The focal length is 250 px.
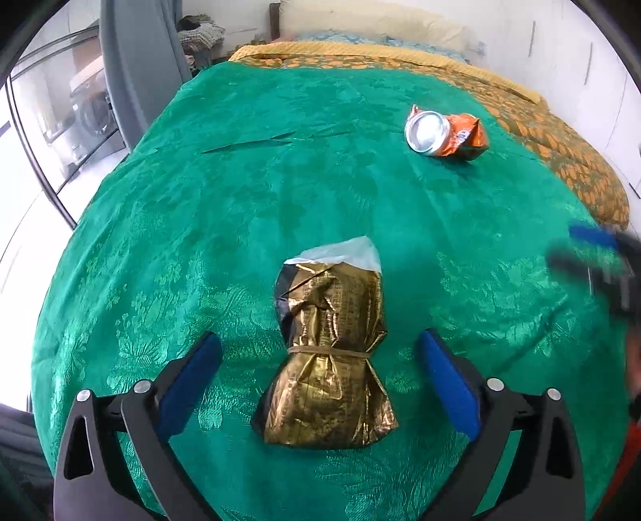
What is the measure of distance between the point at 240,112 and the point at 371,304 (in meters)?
0.34

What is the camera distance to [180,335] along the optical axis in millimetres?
112

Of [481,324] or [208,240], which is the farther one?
[208,240]

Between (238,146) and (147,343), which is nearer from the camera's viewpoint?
(147,343)

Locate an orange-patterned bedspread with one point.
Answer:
(561, 152)

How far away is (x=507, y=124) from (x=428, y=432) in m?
0.64

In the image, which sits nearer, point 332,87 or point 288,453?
point 288,453

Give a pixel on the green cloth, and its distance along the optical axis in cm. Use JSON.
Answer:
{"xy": [240, 209], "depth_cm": 16.5}

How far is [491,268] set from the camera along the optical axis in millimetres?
134

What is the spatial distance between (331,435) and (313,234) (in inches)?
4.43

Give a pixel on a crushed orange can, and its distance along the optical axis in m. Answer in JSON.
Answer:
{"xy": [445, 134], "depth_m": 0.187}

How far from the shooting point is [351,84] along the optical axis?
361 millimetres

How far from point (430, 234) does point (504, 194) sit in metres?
0.13

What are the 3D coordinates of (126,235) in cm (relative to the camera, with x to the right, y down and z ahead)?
(-15.9, -2.8, 15.6)

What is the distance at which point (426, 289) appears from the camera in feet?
0.41

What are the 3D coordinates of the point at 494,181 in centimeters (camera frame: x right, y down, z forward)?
(18.6, -9.3, 20.0)

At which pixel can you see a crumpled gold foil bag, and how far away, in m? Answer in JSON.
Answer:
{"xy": [329, 353], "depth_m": 0.083}

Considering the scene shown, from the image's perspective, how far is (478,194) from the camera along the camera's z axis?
0.18 meters

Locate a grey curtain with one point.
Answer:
(136,64)

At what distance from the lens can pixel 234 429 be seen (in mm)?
87

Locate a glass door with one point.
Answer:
(60,120)

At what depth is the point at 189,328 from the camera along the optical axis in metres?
0.11

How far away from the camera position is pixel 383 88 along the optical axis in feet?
1.17
